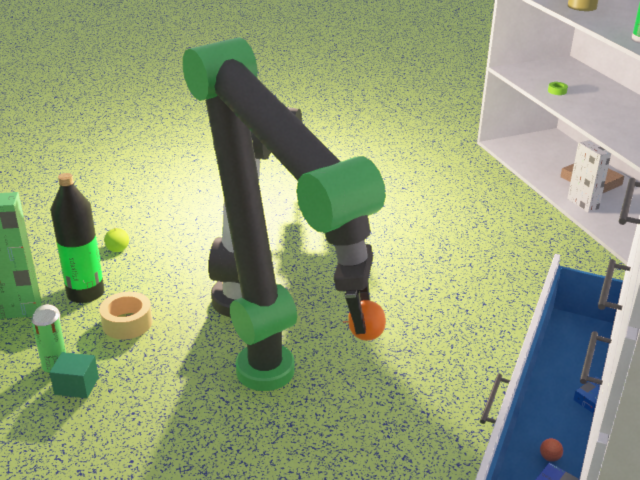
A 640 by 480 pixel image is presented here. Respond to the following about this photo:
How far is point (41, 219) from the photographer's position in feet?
7.341

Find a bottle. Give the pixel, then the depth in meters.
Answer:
[76, 242], 1.842 meters

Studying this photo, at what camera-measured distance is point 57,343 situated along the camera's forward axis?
1694 mm

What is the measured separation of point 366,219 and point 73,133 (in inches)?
66.60

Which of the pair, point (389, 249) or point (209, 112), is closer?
point (209, 112)

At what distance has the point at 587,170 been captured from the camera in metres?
2.238

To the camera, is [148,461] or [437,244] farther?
[437,244]

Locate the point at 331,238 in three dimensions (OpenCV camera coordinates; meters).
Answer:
(0.017, -0.002, 1.261)

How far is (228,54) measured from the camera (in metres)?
1.439

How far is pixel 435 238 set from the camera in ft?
7.151

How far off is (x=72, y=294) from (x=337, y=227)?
919mm

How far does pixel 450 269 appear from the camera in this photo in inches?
81.17

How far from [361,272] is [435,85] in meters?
1.921

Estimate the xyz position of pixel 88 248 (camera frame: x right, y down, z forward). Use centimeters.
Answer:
(-51.9, 1.9, 186.6)

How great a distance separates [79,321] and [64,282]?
0.359ft

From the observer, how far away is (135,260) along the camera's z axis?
208.0 centimetres

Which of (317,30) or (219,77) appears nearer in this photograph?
(219,77)

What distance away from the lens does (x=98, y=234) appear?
2178 millimetres
